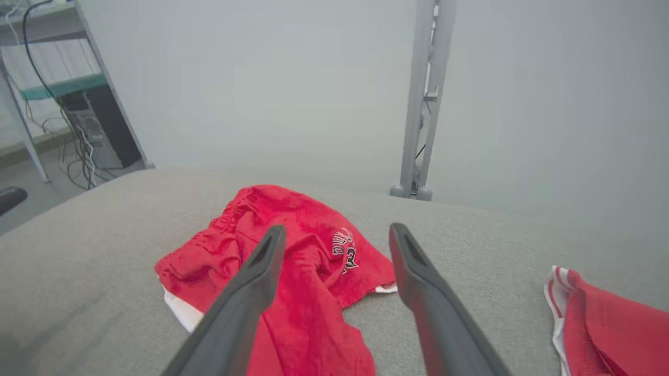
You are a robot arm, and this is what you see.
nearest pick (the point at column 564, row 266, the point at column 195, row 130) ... the point at column 564, row 266
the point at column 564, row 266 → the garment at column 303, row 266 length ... 31.2 cm
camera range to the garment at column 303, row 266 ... 26.3 cm
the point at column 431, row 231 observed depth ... 36.4 cm
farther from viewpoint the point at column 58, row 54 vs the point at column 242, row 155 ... the point at column 58, row 54
